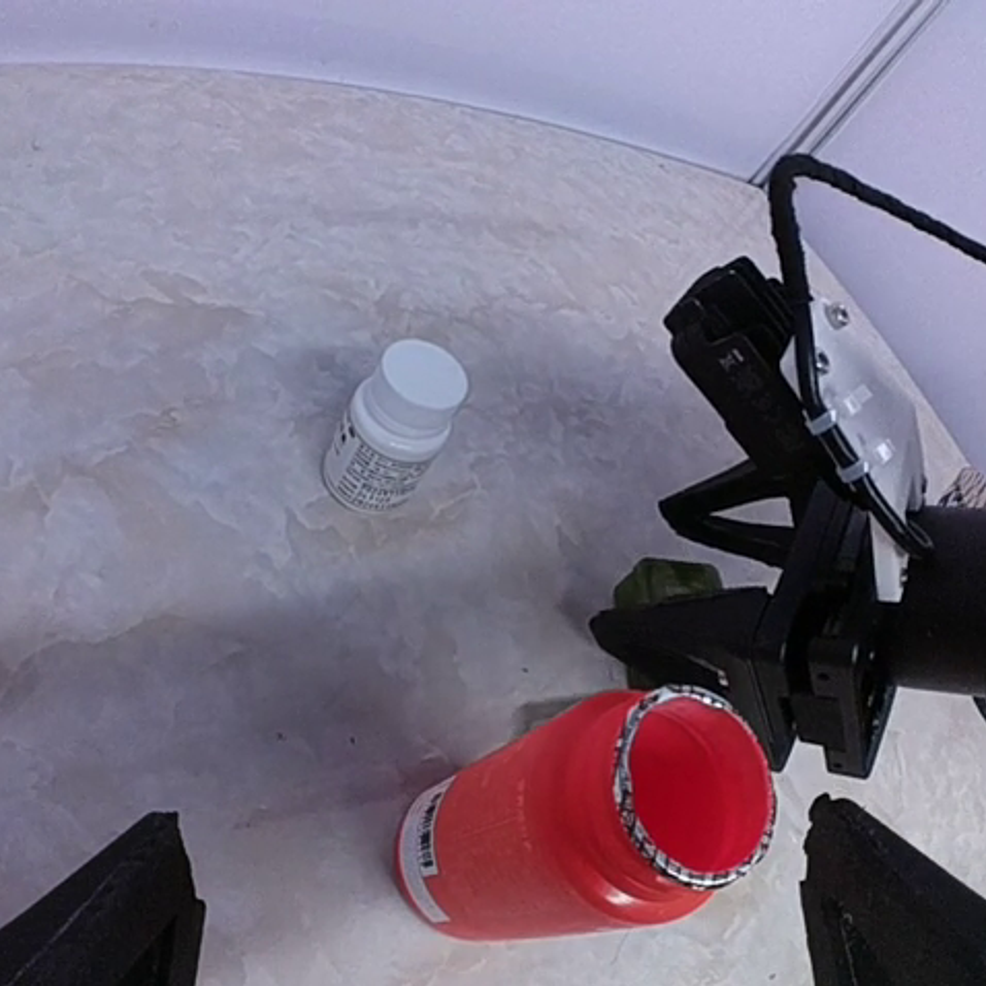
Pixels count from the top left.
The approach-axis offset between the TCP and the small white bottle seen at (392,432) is six inches.
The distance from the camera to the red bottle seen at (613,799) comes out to five inches.
